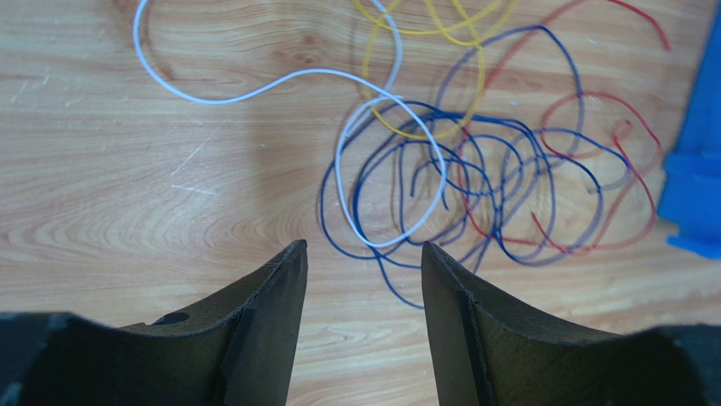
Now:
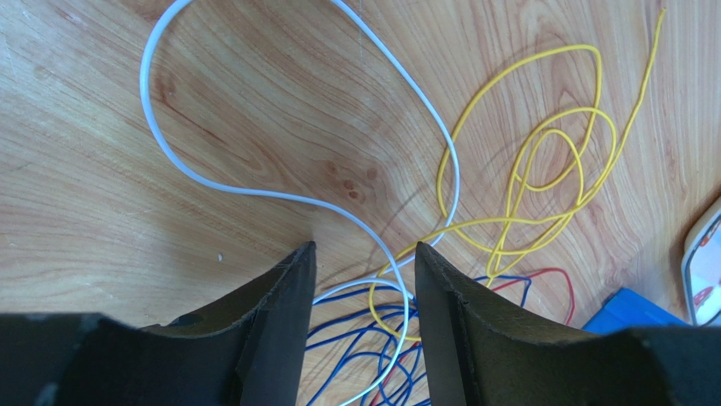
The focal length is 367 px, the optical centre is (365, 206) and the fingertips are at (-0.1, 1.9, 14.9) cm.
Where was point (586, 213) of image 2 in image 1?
out of view
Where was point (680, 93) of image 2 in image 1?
out of view
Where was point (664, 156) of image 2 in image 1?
out of view
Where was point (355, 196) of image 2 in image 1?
[311, 60]
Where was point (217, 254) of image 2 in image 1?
[259, 144]
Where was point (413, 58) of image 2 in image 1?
out of view
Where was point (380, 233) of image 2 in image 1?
[353, 73]
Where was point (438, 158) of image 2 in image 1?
out of view
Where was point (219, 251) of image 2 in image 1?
[259, 141]
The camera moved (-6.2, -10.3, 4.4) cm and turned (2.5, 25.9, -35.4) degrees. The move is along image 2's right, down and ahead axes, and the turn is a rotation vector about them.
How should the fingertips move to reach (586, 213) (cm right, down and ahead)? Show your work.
Match in image 1: out of view, so can't triangulate
Depth ≈ 25.3 cm
Right of the camera ≈ 15.4 cm
Down from the camera ≈ 0.5 cm
From the fingertips = (right, down, depth) − fingertips = (15.4, 0.5, 25.3) − (-0.1, 1.9, 14.9) = (15.5, -1.4, 10.4) cm
Between the fingers? no
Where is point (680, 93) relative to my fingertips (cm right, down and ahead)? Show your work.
Match in image 1: out of view, so can't triangulate
Depth ≈ 23.7 cm
Right of the camera ≈ 20.6 cm
Down from the camera ≈ -7.4 cm
From the fingertips = (right, down, depth) − fingertips = (20.6, -7.4, 23.7) − (-0.1, 1.9, 14.9) = (20.7, -9.3, 8.8) cm
Between the fingers? no
